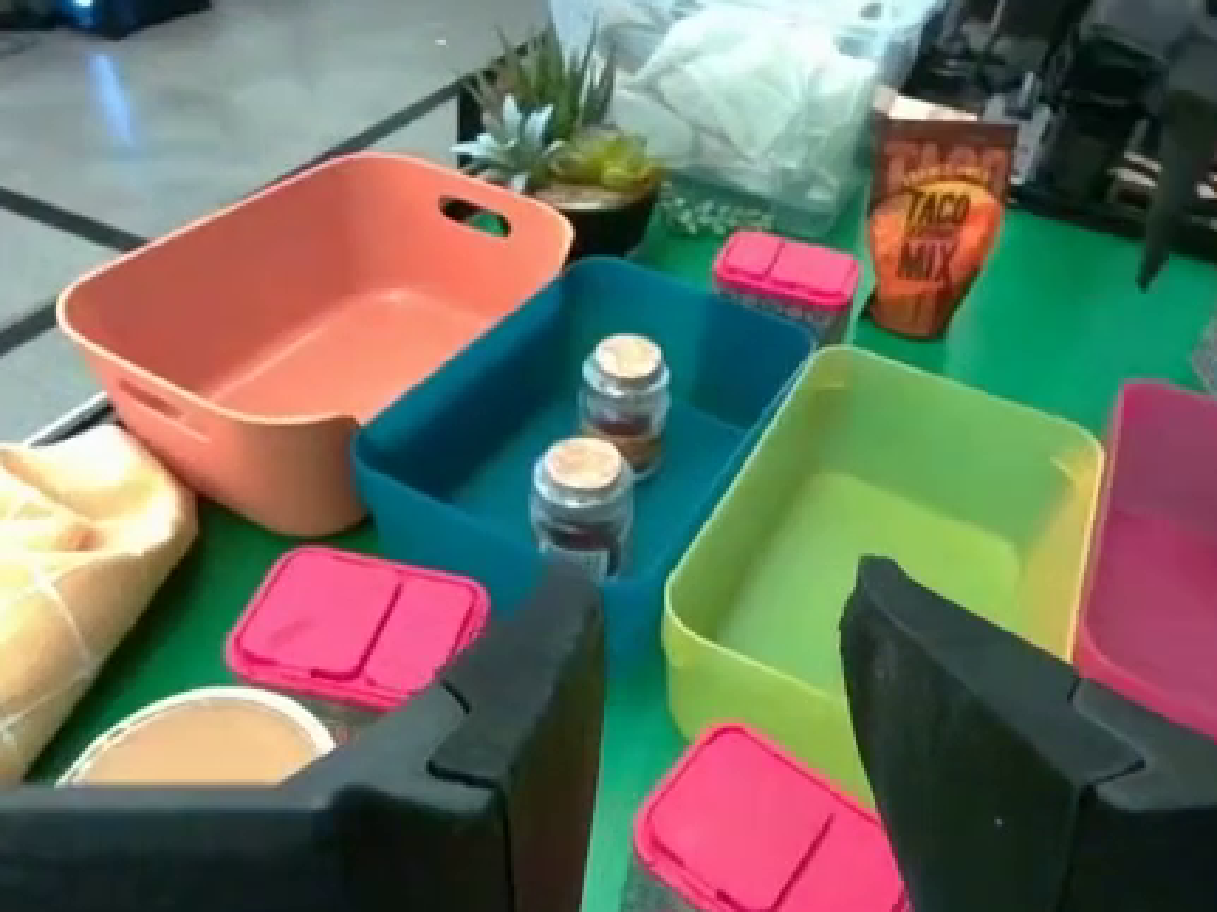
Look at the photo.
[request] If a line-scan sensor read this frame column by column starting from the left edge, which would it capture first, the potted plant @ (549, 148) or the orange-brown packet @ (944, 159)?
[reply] The potted plant
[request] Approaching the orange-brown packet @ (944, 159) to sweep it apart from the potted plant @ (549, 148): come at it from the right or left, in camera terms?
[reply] Left
